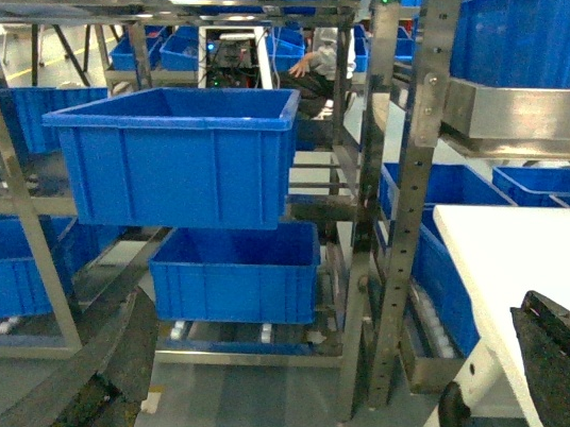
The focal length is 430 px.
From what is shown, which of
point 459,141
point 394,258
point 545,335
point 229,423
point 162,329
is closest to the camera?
point 545,335

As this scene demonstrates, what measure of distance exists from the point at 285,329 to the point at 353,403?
1.059 feet

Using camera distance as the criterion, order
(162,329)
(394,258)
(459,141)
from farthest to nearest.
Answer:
(162,329), (394,258), (459,141)

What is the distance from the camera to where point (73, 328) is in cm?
98.4

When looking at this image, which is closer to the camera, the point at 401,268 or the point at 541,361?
the point at 541,361

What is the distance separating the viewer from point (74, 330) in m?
0.988

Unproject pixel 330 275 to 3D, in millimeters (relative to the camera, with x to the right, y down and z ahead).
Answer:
(149, 203, 1398)

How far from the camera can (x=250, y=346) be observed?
3.368 feet

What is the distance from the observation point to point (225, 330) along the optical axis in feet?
4.466

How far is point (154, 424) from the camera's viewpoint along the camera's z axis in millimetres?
1115

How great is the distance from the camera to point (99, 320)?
3.601ft

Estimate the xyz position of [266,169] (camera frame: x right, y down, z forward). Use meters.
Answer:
(-0.025, -0.063, 0.616)

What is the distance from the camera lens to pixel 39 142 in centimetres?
109.3

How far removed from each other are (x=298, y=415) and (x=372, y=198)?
66.4 cm

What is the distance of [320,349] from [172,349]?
13.61 inches

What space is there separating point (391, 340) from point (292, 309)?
24.6cm

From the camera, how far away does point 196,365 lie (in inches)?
50.11

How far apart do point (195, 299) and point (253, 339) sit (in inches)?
13.63

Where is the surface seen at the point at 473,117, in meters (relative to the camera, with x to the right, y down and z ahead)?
(0.274, -0.140, 0.612)

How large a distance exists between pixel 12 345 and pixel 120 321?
1164mm

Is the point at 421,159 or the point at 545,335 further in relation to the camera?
the point at 421,159

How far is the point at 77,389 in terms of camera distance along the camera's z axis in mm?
71

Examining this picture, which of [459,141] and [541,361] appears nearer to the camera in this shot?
[541,361]
